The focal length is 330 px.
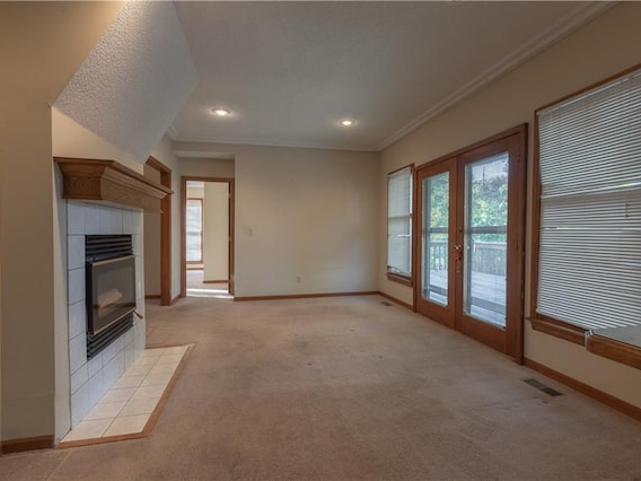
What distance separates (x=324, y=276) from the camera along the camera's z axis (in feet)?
19.0

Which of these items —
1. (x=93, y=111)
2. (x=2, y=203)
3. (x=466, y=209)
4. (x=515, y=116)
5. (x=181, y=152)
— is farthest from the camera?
(x=181, y=152)

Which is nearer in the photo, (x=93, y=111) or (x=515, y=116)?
(x=93, y=111)

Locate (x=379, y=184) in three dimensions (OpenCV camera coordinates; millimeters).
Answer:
(1078, -1012, 5923)

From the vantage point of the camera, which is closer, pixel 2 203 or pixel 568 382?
pixel 2 203

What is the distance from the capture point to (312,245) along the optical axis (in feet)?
18.8

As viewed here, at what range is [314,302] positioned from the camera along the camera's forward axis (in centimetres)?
535

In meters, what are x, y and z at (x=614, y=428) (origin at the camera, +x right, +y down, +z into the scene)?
(1.68, 1.07, 1.82)

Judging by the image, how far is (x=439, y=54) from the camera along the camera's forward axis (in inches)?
109

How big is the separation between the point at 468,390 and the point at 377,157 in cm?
446

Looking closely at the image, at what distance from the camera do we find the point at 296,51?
2.74 meters

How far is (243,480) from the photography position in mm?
1496

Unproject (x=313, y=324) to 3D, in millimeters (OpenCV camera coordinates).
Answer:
(-85, 1030, 4042)

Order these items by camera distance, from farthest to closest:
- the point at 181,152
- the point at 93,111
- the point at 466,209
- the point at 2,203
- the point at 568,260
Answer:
the point at 181,152 → the point at 466,209 → the point at 568,260 → the point at 93,111 → the point at 2,203

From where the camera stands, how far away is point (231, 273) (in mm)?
6170

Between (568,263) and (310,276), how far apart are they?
393 centimetres

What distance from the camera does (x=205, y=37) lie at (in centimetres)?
257

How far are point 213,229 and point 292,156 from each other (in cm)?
303

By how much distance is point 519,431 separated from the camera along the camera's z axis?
1.81m

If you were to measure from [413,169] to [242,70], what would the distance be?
8.72ft

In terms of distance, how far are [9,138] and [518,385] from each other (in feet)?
11.3

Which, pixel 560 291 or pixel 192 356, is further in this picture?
pixel 192 356

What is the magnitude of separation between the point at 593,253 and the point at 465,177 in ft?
5.28
